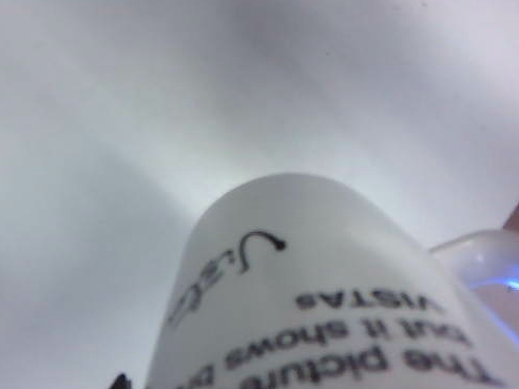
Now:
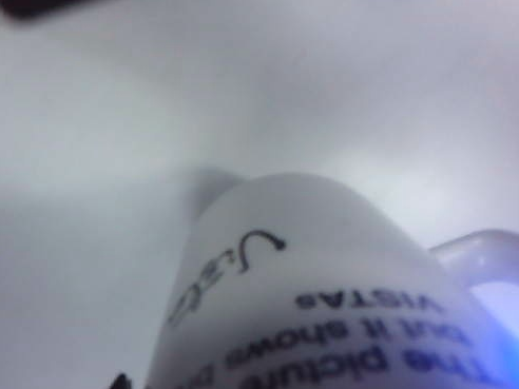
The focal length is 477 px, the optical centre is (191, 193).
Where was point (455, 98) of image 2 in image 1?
[417, 119]
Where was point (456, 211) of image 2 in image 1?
[405, 197]
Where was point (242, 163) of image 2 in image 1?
[266, 122]
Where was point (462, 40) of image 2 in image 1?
[429, 82]
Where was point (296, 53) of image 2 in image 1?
[319, 57]
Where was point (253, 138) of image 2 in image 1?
[278, 106]
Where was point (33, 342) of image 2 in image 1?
[81, 210]
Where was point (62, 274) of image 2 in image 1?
[117, 165]
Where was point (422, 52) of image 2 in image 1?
[402, 82]
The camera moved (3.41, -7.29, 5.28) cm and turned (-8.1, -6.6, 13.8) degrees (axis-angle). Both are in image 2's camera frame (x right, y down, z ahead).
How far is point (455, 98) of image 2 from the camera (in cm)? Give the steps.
In image 1: (417, 119)
Lens distortion: small
With the camera's turn undone = (417, 119) rotated by (8.1, 6.6, -13.8) degrees = (464, -24)
Parallax in y = -24 - 98 = -122 px
Pixels from centre = -24 - 193 = -217 px
Depth = (focal length * move down - pixels from centre * move ahead) / parallax = (477 * (-7.29) - (-217) * 5.28) / (-122) = (-3477.33 - (-1145.76)) / (-122) = -2331.57 / (-122) = 19.1 cm
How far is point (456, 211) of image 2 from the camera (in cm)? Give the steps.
In image 1: (405, 197)
Lens distortion: small
With the camera's turn undone = (405, 197) rotated by (8.1, 6.6, -13.8) degrees = (465, 65)
Parallax in y = 65 - 211 = -146 px
Pixels from centre = 65 - 193 = -128 px
Depth = (focal length * move down - pixels from centre * move ahead) / parallax = (477 * (-7.29) - (-128) * 5.28) / (-146) = (-3477.33 - (-675.84)) / (-146) = -2801.49 / (-146) = 19.2 cm
